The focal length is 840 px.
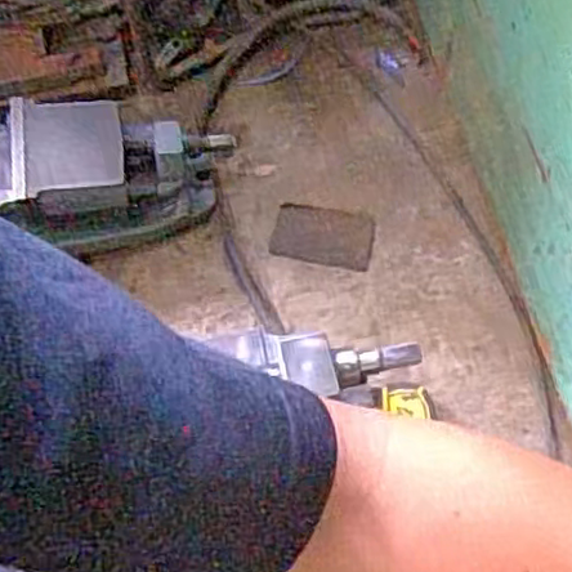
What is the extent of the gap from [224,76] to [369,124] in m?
0.199

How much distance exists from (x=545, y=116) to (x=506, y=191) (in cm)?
17.8

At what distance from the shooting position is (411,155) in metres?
1.072

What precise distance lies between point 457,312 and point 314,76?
0.375 metres

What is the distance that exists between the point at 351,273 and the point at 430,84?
11.46 inches

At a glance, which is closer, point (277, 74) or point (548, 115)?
point (548, 115)

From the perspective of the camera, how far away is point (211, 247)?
102.3 cm

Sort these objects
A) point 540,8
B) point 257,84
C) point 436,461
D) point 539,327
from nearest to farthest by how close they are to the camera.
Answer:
point 436,461 < point 540,8 < point 539,327 < point 257,84

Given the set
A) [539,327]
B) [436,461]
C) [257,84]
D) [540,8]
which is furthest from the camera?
[257,84]

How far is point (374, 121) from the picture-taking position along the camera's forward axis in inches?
42.60

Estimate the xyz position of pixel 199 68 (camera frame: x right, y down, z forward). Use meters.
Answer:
(-0.113, -0.282, 1.085)

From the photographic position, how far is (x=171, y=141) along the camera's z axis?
3.021 feet

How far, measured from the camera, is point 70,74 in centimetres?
105.7

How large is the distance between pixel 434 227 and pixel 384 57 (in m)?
0.262

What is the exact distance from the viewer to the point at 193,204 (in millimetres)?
960

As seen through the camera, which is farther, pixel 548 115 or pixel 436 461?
pixel 548 115

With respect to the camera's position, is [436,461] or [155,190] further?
[155,190]

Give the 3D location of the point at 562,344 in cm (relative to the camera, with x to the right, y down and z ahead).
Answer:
(29.2, 6.2, 88.3)

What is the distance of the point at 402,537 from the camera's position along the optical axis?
0.326 meters

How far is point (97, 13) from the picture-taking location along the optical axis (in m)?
1.076

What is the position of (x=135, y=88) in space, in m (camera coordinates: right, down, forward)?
(-0.190, -0.251, 1.063)

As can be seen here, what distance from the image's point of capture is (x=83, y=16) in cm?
107.5

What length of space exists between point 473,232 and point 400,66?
0.844 feet
